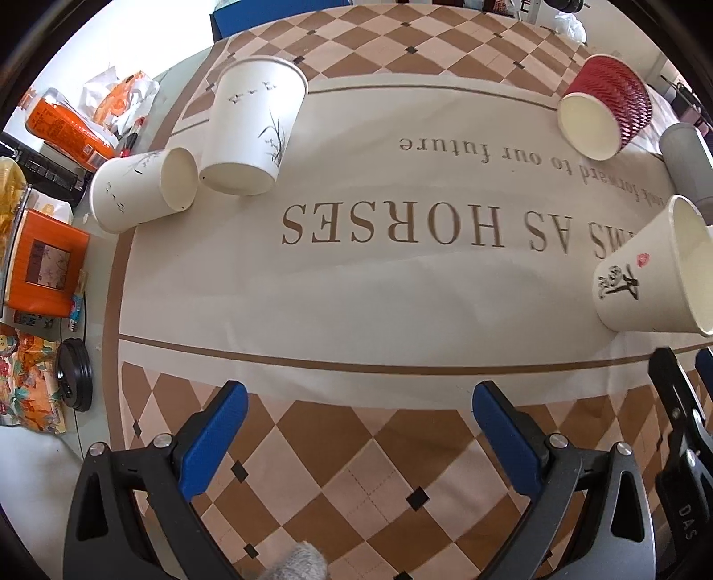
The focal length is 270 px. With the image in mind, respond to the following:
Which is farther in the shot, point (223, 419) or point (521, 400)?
point (521, 400)

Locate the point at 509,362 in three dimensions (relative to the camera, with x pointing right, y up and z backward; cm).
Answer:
(9.0, -3.6, -14.3)

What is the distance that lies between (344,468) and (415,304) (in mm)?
110

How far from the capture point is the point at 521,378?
0.459 feet

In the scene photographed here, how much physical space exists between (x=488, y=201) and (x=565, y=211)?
65 mm

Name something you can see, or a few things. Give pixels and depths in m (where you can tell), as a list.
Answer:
- tablecloth [379,286]: 0.160 m
- smaller white cup [143,190]: 0.146 m
- black lid [76,375]

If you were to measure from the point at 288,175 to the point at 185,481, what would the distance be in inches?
7.61

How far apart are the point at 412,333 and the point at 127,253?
27.8 centimetres

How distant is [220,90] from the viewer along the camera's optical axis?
0.132 m

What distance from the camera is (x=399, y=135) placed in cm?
17.5

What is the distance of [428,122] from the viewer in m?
0.174

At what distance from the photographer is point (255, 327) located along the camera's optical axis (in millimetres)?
168

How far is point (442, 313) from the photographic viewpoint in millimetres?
153

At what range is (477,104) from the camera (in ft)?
0.563

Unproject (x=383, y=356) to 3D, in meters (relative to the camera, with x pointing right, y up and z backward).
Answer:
(0.015, -0.031, -0.154)

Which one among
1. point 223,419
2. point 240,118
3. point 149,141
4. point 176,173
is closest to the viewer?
point 223,419

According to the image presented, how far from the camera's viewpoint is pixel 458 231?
159 millimetres

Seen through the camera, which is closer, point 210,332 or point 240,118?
point 240,118
